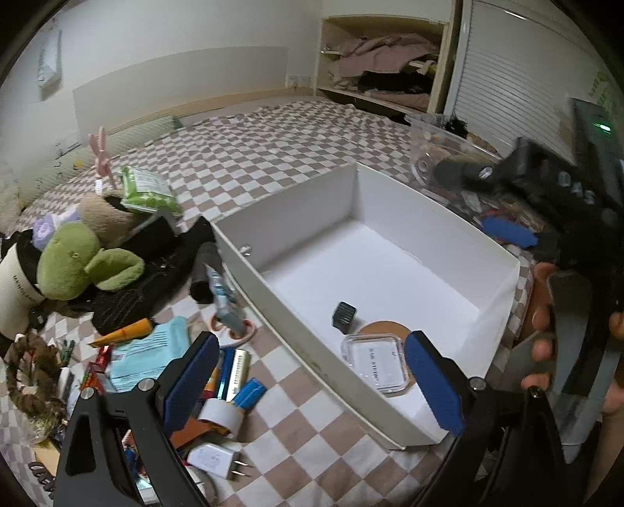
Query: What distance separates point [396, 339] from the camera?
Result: ~271 mm.
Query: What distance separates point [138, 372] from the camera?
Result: ~207 mm.
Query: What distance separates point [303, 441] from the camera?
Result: ~208 mm.
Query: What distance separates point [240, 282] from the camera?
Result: ~273 mm.
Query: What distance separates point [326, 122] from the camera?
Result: ~884 mm.
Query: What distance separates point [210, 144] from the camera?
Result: ~694 mm.
